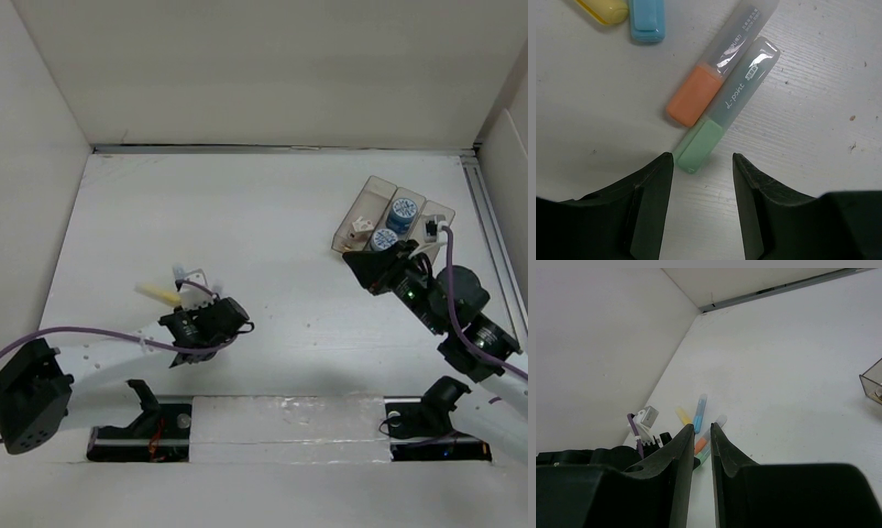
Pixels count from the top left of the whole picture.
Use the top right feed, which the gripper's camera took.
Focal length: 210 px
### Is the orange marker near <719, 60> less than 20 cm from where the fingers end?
Yes.

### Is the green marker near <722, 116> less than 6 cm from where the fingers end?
Yes.

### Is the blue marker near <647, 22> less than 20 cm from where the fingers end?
Yes.

